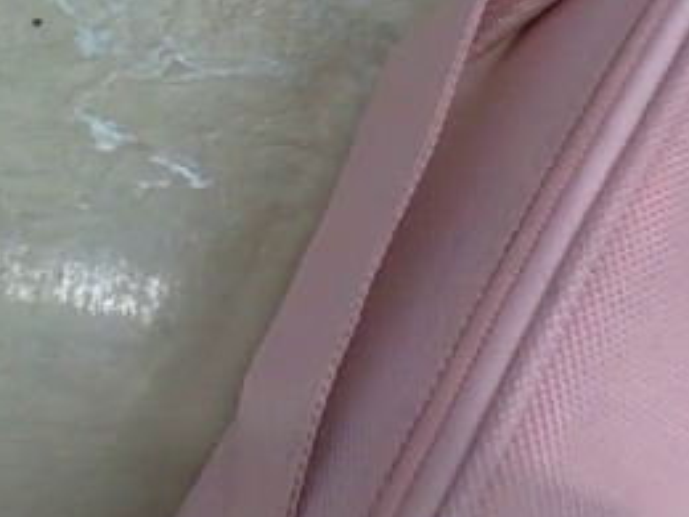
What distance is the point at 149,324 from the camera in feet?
0.727

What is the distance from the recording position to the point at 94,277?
21.8cm

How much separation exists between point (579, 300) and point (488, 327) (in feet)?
0.048

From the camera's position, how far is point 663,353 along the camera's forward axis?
15.8cm

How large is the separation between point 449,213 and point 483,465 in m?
0.050

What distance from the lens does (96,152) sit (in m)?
0.221

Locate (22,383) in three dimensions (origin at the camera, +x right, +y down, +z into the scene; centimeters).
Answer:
(-6.1, 2.5, 21.0)

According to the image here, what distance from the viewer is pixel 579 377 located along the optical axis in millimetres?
150

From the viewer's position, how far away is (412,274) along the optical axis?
0.170 m

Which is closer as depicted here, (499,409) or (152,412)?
(499,409)

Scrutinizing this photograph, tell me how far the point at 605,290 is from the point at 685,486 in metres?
0.035

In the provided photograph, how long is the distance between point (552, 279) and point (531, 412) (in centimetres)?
2.1

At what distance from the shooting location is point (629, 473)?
0.152 meters

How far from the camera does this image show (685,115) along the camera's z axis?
168mm

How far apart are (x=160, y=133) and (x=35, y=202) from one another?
2.9 centimetres

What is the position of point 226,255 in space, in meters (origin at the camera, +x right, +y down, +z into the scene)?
(-0.024, 0.000, 0.230)

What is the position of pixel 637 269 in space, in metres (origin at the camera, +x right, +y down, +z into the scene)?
(0.046, 0.001, 0.158)

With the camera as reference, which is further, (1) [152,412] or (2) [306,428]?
(1) [152,412]

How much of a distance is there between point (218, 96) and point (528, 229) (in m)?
0.097

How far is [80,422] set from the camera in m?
0.214
